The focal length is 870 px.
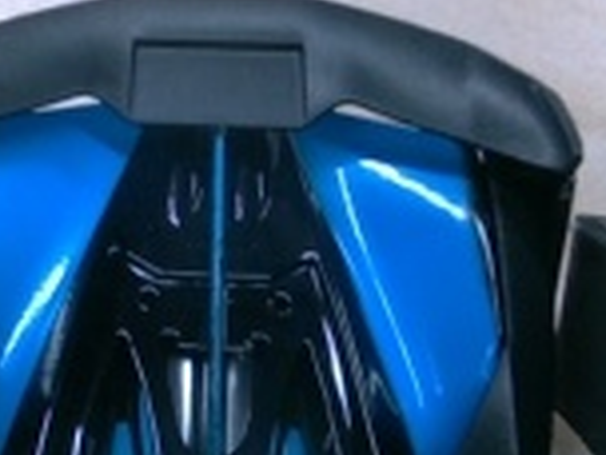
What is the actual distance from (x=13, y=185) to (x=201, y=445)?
27 millimetres

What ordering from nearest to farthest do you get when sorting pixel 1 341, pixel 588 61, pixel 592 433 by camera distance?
1. pixel 1 341
2. pixel 592 433
3. pixel 588 61

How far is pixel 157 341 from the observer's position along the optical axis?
7.2cm

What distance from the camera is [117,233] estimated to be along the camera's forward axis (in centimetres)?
7.2

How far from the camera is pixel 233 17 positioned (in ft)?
0.244

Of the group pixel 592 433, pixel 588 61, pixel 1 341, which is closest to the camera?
pixel 1 341

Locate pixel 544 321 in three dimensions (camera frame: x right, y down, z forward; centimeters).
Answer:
(2.0, 0.8, 8.0)

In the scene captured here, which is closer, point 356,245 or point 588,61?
point 356,245

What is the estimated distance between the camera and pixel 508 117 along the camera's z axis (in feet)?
0.254

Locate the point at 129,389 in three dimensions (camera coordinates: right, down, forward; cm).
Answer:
(-1.5, 1.4, 7.1)

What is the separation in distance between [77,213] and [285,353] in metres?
0.021

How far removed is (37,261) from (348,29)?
3.3cm

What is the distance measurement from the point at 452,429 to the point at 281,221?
2.2cm

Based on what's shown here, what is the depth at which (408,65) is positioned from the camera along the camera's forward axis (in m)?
0.077

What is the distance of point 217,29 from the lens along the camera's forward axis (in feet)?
0.243

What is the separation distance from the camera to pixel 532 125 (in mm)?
78

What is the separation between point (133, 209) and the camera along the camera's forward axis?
7.3cm

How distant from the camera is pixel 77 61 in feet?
0.238

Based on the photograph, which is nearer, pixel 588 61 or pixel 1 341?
pixel 1 341

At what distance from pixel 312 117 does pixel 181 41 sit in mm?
13

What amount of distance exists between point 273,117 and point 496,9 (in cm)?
6.8

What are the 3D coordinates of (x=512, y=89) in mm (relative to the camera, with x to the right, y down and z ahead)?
(18, -12, 78)
